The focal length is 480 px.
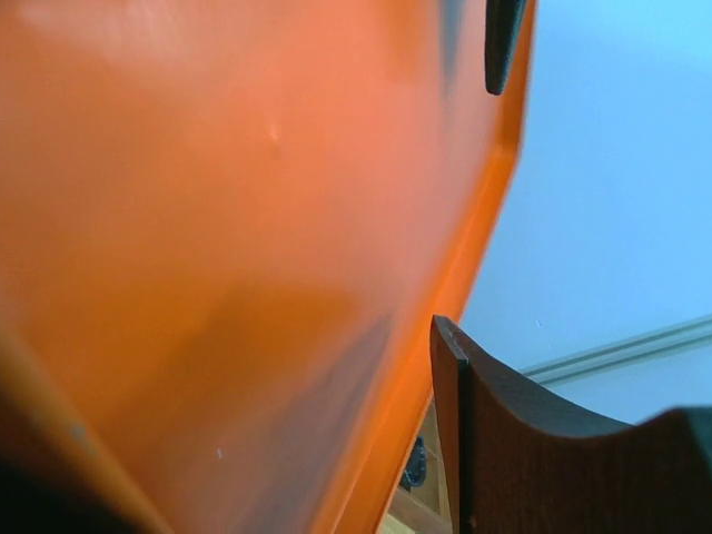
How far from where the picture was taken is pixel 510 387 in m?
0.09

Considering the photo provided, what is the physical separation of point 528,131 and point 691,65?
18.0 centimetres

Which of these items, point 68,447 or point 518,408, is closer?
point 68,447

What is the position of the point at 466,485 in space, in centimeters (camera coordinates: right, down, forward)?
(2.2, 4.3, 9.4)

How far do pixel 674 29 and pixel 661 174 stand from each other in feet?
0.56

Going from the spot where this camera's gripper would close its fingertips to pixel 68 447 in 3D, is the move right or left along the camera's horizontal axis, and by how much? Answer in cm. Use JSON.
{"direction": "left", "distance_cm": 2.8}

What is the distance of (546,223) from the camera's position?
0.64m

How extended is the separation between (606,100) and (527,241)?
0.21 meters

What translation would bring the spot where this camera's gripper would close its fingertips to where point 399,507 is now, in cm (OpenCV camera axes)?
(5.4, 27.6, 43.4)

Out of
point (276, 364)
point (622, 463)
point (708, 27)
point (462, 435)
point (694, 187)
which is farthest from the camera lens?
point (694, 187)

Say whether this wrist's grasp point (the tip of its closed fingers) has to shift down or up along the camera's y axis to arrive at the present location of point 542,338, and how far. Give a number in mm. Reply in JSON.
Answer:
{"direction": "down", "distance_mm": 98}

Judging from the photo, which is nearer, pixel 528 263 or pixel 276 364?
pixel 276 364

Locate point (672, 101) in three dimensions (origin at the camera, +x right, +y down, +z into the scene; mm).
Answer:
(362, -189, 527)

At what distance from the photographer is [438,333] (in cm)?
12.7

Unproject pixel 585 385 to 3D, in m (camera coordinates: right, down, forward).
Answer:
(0.368, 0.190, 0.749)

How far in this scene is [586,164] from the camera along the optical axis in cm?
58.4

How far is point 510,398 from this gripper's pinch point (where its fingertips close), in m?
0.07

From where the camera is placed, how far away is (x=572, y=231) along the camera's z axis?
0.64 m

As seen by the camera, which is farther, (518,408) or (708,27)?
(708,27)

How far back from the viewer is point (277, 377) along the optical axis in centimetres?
12.3

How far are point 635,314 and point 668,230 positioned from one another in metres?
0.15

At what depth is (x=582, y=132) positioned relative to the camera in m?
0.56

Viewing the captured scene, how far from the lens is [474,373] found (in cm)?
9.4

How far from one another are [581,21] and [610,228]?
273 millimetres

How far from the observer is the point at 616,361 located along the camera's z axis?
73.9 centimetres

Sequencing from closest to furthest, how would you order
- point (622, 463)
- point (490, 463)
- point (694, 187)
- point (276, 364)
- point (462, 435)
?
point (622, 463)
point (490, 463)
point (462, 435)
point (276, 364)
point (694, 187)

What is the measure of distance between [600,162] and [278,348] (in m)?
0.58
